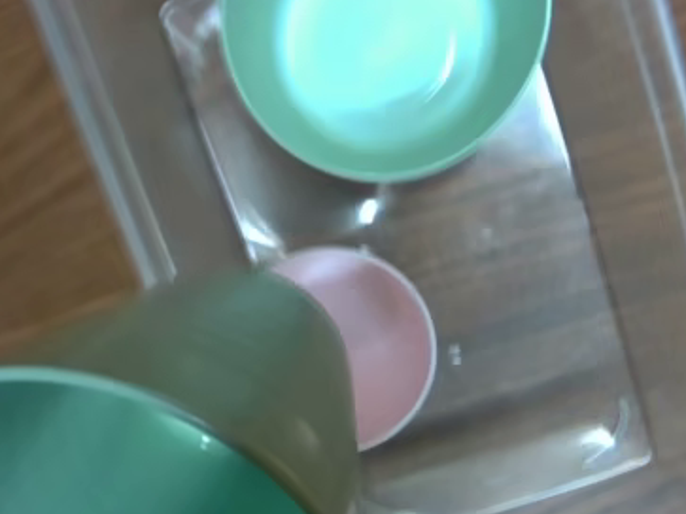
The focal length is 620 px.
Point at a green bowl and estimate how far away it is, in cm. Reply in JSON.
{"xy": [382, 70], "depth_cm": 26.6}
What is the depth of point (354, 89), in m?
0.268
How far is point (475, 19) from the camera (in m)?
0.258
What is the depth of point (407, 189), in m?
0.294
